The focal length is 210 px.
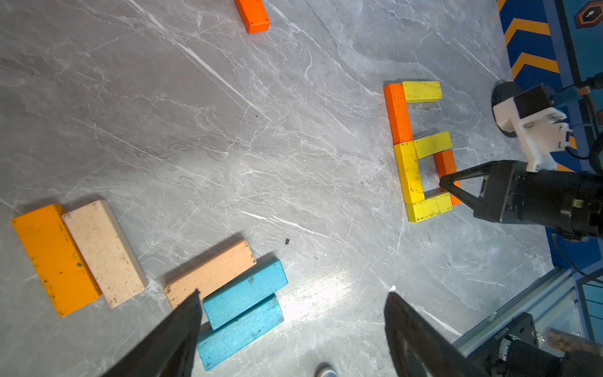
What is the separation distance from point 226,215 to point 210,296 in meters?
0.08

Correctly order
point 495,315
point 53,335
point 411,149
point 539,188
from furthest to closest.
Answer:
point 495,315, point 411,149, point 539,188, point 53,335

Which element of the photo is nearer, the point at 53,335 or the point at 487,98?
the point at 53,335

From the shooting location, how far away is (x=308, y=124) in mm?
292

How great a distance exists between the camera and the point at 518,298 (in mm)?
428

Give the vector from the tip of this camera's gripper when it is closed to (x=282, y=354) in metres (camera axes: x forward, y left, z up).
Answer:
(0.157, 0.015, -0.139)

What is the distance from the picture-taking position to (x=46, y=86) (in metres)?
0.20

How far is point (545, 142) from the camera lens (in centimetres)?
23.2

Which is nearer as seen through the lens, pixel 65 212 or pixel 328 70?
pixel 65 212

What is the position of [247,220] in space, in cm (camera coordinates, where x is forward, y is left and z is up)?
(25.1, 5.7, -3.9)

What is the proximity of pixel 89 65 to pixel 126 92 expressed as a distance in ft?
0.12

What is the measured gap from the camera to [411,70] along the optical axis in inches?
14.74

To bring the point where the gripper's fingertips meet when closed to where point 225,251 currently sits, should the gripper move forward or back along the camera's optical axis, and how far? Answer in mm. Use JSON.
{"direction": "forward", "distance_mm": 132}

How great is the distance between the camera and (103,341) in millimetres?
196

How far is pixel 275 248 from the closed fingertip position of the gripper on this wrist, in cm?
16.8

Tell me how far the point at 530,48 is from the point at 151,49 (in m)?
0.80

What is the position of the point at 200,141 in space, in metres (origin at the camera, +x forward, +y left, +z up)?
(0.241, 0.108, 0.047)

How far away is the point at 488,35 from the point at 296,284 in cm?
64.5

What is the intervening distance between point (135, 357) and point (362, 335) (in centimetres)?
31.1

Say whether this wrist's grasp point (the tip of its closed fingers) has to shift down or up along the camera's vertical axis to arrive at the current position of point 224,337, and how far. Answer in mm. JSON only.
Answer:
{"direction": "down", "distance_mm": 98}

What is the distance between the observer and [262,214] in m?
0.26

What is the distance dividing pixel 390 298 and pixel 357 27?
0.38 metres

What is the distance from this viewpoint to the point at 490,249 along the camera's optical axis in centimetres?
41.0

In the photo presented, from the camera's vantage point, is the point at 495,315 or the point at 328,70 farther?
the point at 495,315

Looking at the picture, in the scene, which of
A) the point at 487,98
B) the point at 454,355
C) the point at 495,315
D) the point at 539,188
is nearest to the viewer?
the point at 454,355

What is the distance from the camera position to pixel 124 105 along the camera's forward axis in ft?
0.72

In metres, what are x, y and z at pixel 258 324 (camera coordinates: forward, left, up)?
(0.231, 0.040, -0.143)
